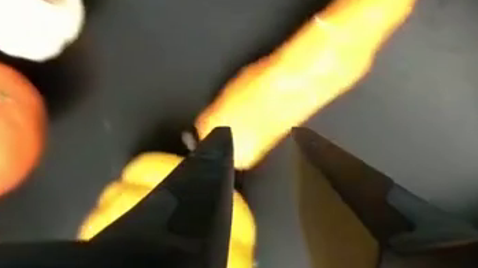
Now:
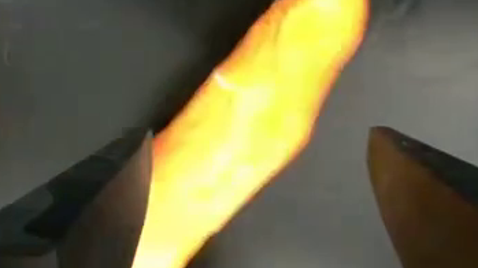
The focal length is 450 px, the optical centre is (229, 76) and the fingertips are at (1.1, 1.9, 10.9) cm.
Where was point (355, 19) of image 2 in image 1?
out of view
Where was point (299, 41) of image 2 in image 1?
[373, 6]
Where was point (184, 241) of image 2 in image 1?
[264, 136]
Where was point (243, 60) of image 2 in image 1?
[334, 12]
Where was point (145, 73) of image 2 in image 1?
[252, 15]
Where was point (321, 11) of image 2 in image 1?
out of view
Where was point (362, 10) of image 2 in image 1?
out of view
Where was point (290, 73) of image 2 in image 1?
[365, 26]
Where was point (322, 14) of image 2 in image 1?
out of view
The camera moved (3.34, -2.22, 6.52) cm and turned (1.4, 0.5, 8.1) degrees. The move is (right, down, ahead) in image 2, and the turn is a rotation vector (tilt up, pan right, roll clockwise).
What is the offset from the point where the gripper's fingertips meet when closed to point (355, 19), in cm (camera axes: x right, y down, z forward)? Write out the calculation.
Same point in image 1: out of view, so can't triangulate
Depth: about 11.0 cm
Right of the camera = (x - centre x) * depth / focal length = (355 - 229) * 11.0 / 450 = 3.1 cm
Down from the camera = (y - centre y) * depth / focal length = (19 - 76) * 11.0 / 450 = -1.4 cm
Offset = (right, down, depth) - fingertips = (3.1, -1.4, 11.0) - (1.1, 1.9, 10.9) = (2.0, -3.3, 0.1) cm
Between the fingers? no
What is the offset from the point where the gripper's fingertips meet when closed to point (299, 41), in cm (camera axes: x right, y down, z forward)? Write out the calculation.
Same point in image 1: (373, 6)
Lens distortion: small
With the camera's turn undone = (373, 6) rotated by (-1.4, -0.5, -8.1) degrees = (358, -2)
Parallax in x = 358 - 299 = 59 px
Pixels from centre = 358 - 229 = 129 px
Depth = (focal length * move right - pixels from centre * move ahead) / parallax = (450 * 3.34 - 129 * 6.52) / 59 = (1503 - 841.08) / 59 = 661.92 / 59 = 11.2 cm
Right of the camera = (x - centre x) * depth / focal length = (299 - 229) * 11.2 / 450 = 1.7 cm
Down from the camera = (y - centre y) * depth / focal length = (41 - 76) * 11.2 / 450 = -0.9 cm
Offset = (right, down, depth) - fingertips = (1.7, -0.9, 11.2) - (1.1, 1.9, 10.9) = (0.6, -2.8, 0.3) cm
Between the fingers? no
